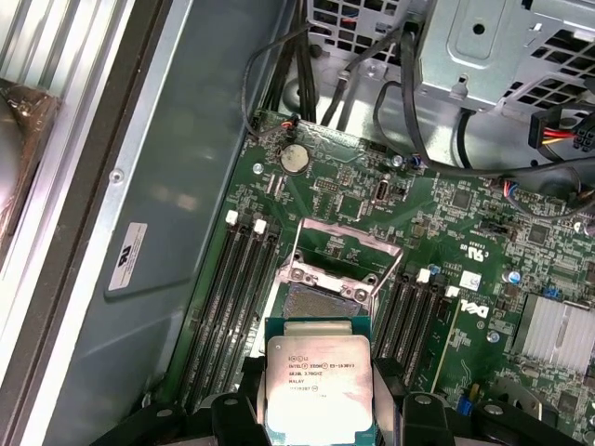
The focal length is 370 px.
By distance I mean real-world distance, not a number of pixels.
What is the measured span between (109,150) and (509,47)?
0.193 meters

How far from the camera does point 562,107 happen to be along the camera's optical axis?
0.772 ft

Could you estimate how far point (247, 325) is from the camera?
0.860ft

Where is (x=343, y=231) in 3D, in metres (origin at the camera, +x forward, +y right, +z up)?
(0.259, 0.032, -0.003)

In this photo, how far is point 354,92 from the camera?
0.934 ft

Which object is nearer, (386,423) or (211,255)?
(386,423)

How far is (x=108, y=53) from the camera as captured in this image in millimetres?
299

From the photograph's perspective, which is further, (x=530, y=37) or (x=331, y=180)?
(x=331, y=180)

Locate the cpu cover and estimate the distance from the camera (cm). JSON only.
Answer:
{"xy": [351, 235], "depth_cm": 26.3}

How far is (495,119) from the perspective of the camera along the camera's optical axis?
277 millimetres

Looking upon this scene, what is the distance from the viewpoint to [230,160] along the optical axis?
26.3 centimetres

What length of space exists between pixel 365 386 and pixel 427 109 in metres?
0.217

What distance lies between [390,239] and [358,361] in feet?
0.433

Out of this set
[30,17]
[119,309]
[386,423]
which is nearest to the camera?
[386,423]

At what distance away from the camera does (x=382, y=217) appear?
0.264 meters

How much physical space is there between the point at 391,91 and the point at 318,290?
0.530 feet

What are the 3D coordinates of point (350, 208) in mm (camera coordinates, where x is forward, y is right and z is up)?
(265, 39, 14)

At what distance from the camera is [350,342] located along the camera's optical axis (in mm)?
149
